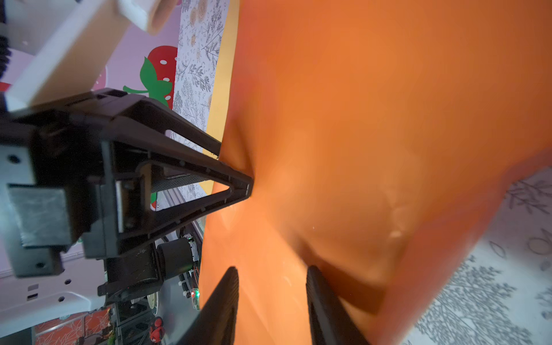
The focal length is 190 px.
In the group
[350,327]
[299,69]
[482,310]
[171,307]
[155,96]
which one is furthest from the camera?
[171,307]

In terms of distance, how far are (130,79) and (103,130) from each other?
20.14 inches

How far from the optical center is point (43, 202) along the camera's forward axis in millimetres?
72

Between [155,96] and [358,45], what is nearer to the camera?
[358,45]

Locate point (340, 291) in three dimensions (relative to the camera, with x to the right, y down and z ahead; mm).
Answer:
(32, 54, 92)

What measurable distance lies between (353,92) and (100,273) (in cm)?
35.1

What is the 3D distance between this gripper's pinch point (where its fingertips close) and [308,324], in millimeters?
37

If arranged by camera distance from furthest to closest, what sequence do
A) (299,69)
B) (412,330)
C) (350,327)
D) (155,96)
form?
(155,96), (412,330), (299,69), (350,327)

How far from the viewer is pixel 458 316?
116 millimetres

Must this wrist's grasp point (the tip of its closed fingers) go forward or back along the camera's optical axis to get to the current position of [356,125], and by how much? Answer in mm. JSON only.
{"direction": "back", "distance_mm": 23}

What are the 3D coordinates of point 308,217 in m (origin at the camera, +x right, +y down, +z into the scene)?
(0.019, 0.023, 0.100)

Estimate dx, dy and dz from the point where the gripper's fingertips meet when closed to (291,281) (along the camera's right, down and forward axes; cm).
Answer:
(1.0, 1.0, 1.8)

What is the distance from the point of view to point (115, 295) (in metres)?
0.27

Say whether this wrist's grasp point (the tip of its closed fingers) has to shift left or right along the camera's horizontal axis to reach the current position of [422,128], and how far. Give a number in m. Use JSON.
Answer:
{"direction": "right", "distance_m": 0.046}

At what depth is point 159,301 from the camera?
2.123ft

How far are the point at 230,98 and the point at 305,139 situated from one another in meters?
0.06

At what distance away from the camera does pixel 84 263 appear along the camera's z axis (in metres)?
0.24

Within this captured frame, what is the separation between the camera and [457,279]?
4.55 inches

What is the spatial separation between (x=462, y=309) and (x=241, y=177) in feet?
0.49

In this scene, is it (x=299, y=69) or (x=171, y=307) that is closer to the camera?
(x=299, y=69)

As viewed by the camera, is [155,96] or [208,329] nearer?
[208,329]

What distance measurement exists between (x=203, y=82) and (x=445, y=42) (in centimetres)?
36.7

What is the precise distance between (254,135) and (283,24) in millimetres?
54

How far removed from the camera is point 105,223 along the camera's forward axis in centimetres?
8.8

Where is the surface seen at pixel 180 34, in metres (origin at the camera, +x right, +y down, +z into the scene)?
(-0.204, -0.277, 0.427)

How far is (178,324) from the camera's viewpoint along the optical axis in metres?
0.52

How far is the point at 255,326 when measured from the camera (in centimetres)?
13.5
